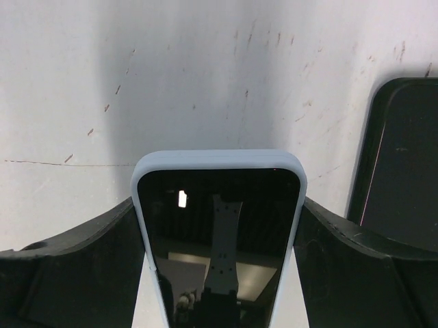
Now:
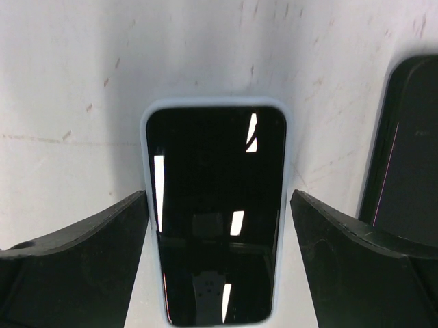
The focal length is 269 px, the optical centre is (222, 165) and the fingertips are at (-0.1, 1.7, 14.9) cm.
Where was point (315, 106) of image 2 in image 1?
[305, 126]
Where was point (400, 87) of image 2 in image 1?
[382, 110]
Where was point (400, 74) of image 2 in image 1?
[382, 98]
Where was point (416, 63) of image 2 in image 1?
[396, 87]
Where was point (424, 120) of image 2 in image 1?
[404, 138]
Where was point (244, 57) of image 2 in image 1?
[239, 81]
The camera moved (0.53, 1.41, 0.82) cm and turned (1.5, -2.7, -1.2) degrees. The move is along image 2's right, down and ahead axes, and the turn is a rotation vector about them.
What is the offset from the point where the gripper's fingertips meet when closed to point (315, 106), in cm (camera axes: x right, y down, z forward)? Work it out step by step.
Same point in image 1: (305, 126)
Lens distortion: small
Corrected for the turn = (305, 126) rotated by (-1.5, 2.7, 1.2) degrees = (320, 135)
Shift in y = 135 − 106 = 29 px
Pixels from centre = 135 − 165 = -30 px
Depth = (focal length × move down − pixels from centre × move ahead) ÷ shift = (269 × 1.41 − (-30) × 0.82) ÷ 29 = (379.29 − (-24.6)) ÷ 29 = 403.89 ÷ 29 = 13.9 cm
Right of the camera = (x − centre x) × depth ÷ focal length = (315 − 222) × 13.9 ÷ 269 = 4.8 cm
Down from the camera = (y − centre y) × depth ÷ focal length = (106 − 165) × 13.9 ÷ 269 = -3.0 cm
Offset = (right, down, depth) − fingertips = (4.8, -3.0, 13.9) − (-0.1, 1.7, 14.9) = (4.9, -4.7, -1.0) cm
Between the fingers? no
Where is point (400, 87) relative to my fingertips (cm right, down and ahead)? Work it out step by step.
Same point in image 1: (382, 110)
Lens distortion: small
Corrected for the turn = (382, 110) rotated by (-1.5, 2.7, 1.2) degrees = (400, 119)
Shift in y = 119 − 87 = 32 px
Pixels from centre = 119 − 165 = -46 px
Depth = (focal length × move down − pixels from centre × move ahead) ÷ shift = (269 × 1.41 − (-46) × 0.82) ÷ 32 = (379.29 − (-37.72)) ÷ 32 = 417.01 ÷ 32 = 13.0 cm
Right of the camera ≈ 8.8 cm
Down from the camera ≈ -3.8 cm
Offset = (right, down, depth) − fingertips = (8.8, -3.8, 13.0) − (-0.1, 1.7, 14.9) = (8.9, -5.5, -1.9) cm
Between the fingers? no
